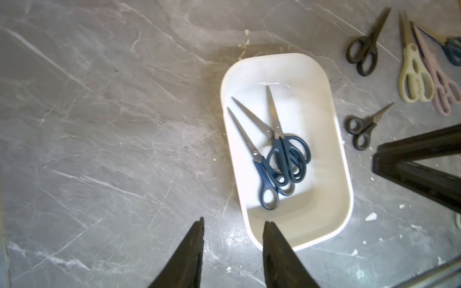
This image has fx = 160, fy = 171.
How far is the navy scissors at (264, 169) laterally from where the fingertips are?
1. left by 5.6 cm
2. right by 5.6 cm
Answer: 2
how much further forward from the jaw tips to the navy scissors at (264, 169)
1. 15.8 cm
2. 9.6 cm
Answer: 1
